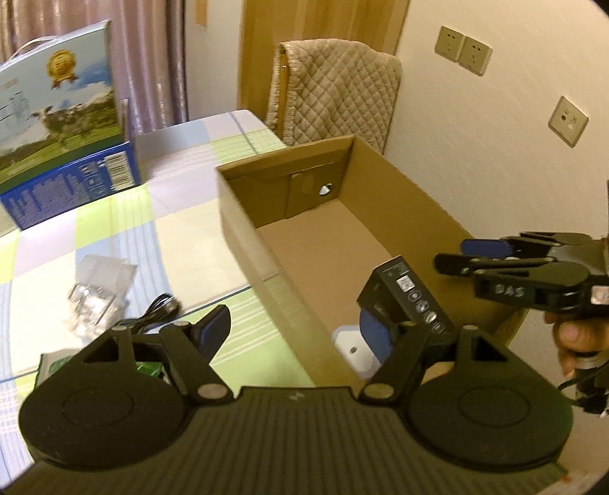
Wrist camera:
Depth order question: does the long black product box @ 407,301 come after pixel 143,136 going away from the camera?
no

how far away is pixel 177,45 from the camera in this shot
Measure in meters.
1.002 m

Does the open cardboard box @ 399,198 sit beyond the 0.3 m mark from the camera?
yes

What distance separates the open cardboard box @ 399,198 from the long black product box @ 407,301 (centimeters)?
14.8 cm

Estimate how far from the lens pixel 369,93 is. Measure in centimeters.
72.3 cm

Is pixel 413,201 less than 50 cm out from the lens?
yes

